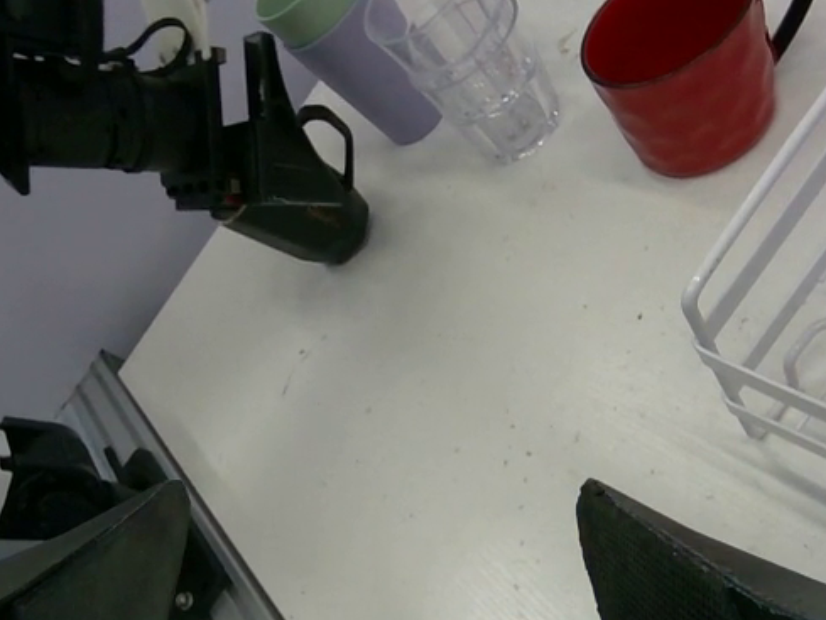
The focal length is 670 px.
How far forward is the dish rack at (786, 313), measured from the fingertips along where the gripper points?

Roughly 12.6 centimeters.

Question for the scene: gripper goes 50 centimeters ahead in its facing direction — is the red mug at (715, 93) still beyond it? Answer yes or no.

No.

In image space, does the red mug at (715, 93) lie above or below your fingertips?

Above.

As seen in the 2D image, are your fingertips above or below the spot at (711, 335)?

Below.

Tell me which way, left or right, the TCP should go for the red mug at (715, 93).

Right.

